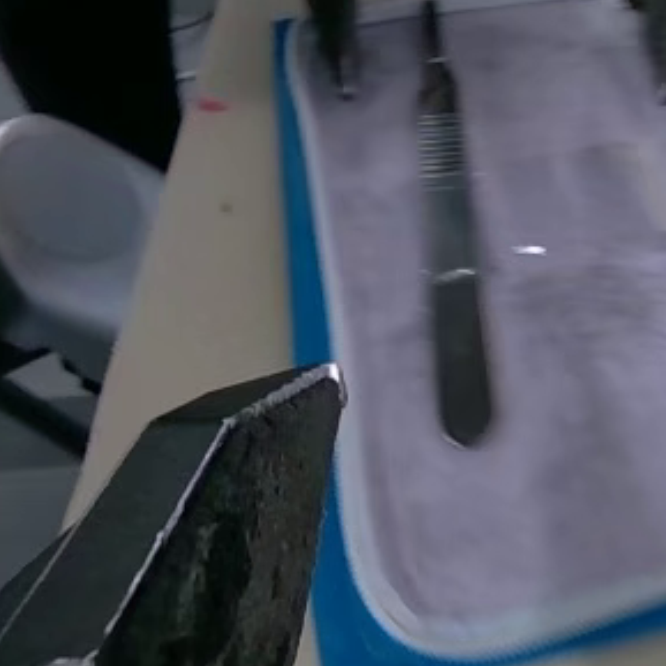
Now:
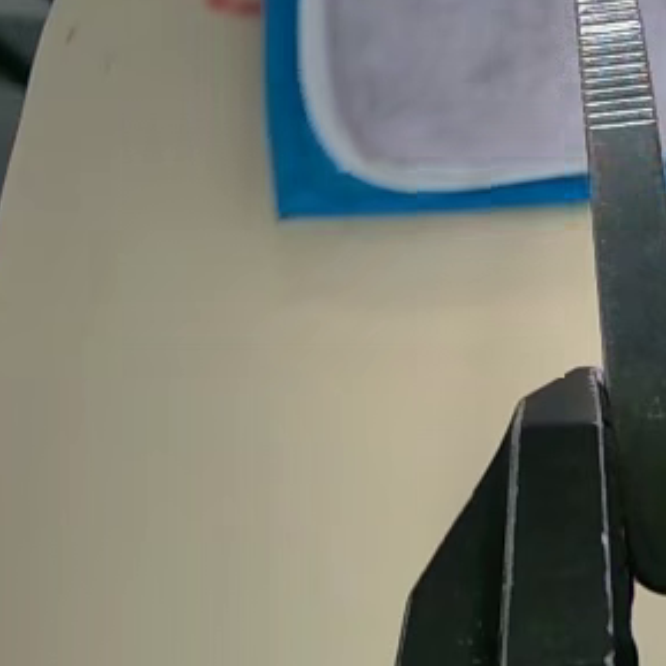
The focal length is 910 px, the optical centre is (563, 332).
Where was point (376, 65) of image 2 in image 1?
[423, 501]
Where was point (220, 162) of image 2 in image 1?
hidden
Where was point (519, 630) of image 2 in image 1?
on the gripper
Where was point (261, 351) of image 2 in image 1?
out of view
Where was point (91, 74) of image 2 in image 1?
hidden
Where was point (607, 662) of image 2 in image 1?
on the gripper
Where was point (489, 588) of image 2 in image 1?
on the gripper
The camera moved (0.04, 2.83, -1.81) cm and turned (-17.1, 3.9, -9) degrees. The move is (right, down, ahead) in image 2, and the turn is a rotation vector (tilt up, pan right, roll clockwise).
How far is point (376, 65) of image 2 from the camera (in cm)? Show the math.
Match in image 1: (423, 501)
Lens distortion: small
With the camera's turn undone = (423, 501) rotated by (17.1, -3.9, 9) degrees = (356, 199)
Parallax in y = 199 - 65 = 134 px
Pixels from centre = 199 - 332 = -133 px
Depth = (focal length * move down - pixels from centre * move ahead) / parallax = (910 * 2.83 - (-133) * (-1.81)) / 134 = (2575.3 - 240.73) / 134 = 2334.57 / 134 = 17.4 cm
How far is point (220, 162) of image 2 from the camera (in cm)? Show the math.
Match in image 1: hidden, so can't triangulate
Depth ~ 16.9 cm
